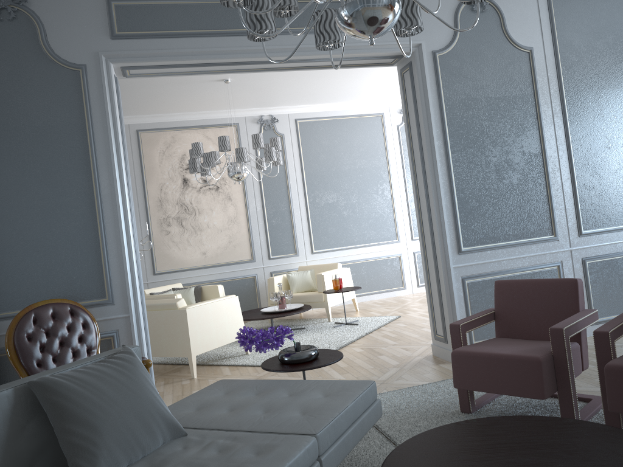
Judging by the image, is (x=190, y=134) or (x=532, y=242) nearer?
(x=532, y=242)

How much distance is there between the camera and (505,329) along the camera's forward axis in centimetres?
290

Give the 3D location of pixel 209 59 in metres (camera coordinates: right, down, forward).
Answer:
(-0.65, -1.04, 3.43)

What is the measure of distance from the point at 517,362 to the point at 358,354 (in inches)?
81.5

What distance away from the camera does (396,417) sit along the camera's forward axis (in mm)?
2797

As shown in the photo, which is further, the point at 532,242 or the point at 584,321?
the point at 532,242

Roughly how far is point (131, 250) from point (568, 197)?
311cm

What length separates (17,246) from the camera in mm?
3089

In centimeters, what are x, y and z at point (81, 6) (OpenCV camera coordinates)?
(-138, -130, 324)

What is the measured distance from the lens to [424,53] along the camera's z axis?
377 cm

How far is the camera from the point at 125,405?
66.7 inches

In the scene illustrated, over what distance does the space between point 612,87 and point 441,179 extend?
5.41 ft

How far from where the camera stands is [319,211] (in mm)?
7317

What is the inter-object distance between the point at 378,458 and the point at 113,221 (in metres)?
2.00

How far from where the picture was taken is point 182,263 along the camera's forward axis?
22.5 ft

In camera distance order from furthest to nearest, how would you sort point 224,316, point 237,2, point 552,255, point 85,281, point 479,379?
point 224,316 → point 552,255 → point 85,281 → point 479,379 → point 237,2

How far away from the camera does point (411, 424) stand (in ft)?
8.78

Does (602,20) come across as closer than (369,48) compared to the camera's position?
No

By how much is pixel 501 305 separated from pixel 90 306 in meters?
2.34

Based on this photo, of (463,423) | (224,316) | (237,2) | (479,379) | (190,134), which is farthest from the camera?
(190,134)

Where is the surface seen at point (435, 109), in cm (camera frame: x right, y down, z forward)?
(87, -80, 378)

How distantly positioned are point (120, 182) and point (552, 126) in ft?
10.1

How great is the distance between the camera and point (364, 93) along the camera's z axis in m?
7.05
